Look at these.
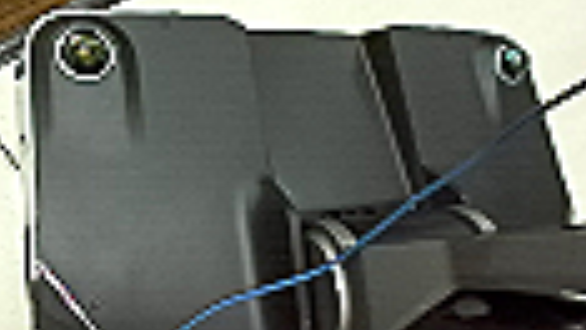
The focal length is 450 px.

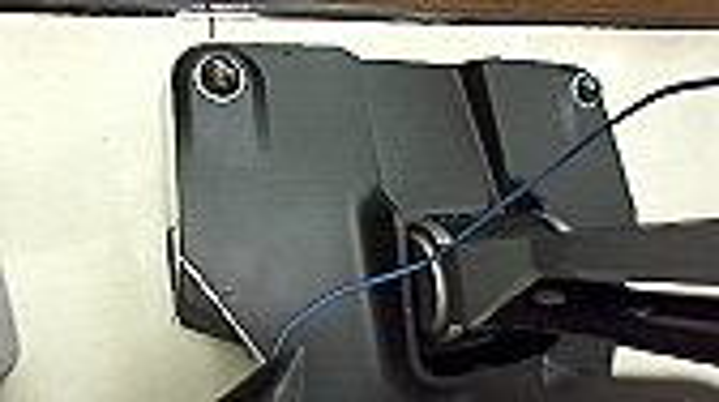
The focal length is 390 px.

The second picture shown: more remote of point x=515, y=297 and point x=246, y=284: point x=246, y=284
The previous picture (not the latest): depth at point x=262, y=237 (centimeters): 43.3
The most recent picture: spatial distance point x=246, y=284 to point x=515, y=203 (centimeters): 36.7
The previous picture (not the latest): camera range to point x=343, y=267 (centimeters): 36.9
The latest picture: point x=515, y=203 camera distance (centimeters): 53.3
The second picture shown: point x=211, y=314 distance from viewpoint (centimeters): 39.2
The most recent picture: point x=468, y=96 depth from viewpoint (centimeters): 58.3
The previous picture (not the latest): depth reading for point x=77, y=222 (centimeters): 38.1
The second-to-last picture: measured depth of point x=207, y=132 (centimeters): 44.7
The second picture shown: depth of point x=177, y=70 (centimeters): 42.2
